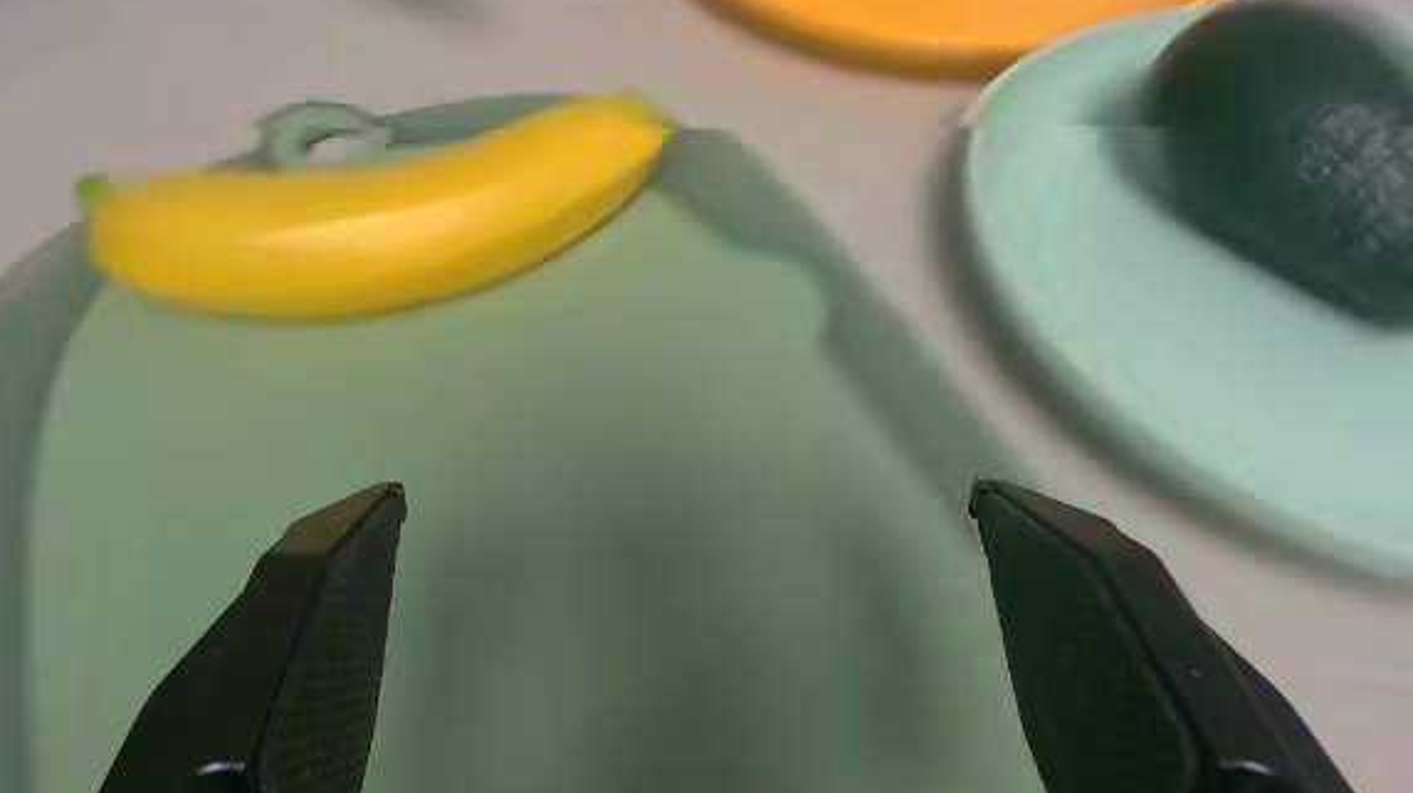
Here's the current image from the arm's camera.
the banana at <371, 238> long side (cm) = 13.7
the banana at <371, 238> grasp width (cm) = 3.7
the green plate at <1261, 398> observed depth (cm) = 21.4
